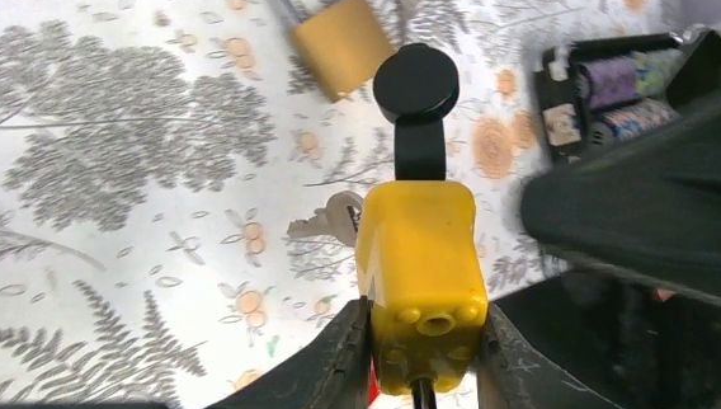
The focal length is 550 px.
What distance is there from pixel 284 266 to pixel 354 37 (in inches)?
5.36

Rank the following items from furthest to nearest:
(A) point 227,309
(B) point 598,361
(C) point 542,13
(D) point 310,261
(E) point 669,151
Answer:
(C) point 542,13 → (D) point 310,261 → (A) point 227,309 → (B) point 598,361 → (E) point 669,151

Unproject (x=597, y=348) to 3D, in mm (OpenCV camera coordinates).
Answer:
(82, 50, 177)

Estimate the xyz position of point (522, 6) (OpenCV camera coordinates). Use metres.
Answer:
(0.131, -0.158, 0.436)

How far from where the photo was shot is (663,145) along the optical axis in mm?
110

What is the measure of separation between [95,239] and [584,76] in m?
0.346

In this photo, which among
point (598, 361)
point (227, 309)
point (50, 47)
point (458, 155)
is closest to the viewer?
point (598, 361)

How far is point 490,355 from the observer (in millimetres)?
103

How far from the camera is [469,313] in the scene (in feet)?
0.377

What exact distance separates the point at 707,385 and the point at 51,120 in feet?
0.895

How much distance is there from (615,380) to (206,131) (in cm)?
22.0

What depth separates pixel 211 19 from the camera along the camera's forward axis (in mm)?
295

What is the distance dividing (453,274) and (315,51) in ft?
0.731

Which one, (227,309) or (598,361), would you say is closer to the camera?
(598,361)

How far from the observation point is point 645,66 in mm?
451

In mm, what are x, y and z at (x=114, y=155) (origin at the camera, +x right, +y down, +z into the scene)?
(-109, -21, 264)

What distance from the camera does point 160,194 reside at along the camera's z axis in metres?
0.272

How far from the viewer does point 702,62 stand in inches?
8.21

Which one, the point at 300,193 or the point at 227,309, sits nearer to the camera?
the point at 227,309

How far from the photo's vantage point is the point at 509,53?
0.423 metres

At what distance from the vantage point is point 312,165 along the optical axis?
0.318 m

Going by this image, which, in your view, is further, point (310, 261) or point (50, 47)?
point (310, 261)
